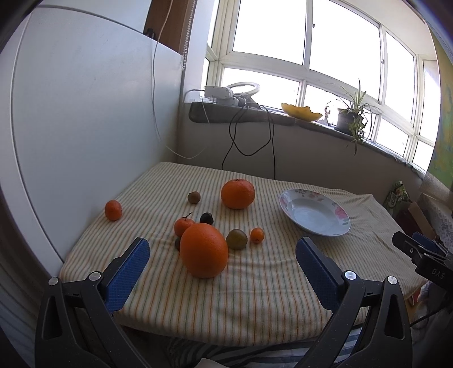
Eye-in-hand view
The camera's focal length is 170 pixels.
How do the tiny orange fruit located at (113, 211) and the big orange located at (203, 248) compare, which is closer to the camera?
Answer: the big orange
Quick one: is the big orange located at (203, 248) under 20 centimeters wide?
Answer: yes
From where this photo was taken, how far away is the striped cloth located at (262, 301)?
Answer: roughly 19 centimeters
